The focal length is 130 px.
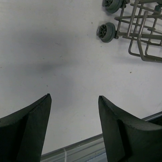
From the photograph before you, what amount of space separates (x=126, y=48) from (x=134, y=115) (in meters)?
0.236

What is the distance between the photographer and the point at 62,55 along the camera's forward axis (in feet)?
0.771

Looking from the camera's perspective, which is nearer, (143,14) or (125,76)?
(143,14)

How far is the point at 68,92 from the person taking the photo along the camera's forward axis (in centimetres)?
26.9

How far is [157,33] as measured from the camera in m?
0.341

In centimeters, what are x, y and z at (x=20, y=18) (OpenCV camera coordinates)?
(-8.6, -8.8, 18.5)

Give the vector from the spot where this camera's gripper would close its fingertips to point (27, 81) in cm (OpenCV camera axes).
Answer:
(-8.1, -1.8, 7.1)

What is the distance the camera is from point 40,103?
11.3 centimetres

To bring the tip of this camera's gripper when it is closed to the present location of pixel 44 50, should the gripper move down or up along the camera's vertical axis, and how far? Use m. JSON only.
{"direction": "up", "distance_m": 0.070}

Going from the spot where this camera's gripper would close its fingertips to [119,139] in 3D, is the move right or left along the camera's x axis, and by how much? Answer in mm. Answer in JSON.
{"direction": "right", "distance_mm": 29}

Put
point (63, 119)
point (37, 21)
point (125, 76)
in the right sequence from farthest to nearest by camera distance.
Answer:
point (125, 76) → point (63, 119) → point (37, 21)

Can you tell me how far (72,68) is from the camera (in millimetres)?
255

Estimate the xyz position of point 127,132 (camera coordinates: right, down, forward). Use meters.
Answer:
(0.022, 0.024, 0.062)

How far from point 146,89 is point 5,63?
0.389 m

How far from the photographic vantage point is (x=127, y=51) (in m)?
0.315

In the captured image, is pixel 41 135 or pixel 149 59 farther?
pixel 149 59

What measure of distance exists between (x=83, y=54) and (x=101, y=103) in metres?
0.147

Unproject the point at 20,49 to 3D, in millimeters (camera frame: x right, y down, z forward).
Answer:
(-92, -48, 198)

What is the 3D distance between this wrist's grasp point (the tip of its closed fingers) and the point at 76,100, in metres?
0.140

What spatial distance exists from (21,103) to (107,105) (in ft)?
0.567

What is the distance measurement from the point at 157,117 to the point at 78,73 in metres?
0.420

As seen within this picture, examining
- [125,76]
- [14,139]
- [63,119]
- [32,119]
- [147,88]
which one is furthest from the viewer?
[147,88]

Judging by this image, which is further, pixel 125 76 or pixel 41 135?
pixel 125 76

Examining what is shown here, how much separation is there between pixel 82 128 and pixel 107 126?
0.237 m

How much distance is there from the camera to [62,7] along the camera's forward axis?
208mm

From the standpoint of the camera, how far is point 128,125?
6.9 centimetres

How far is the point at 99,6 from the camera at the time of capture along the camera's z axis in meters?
0.240
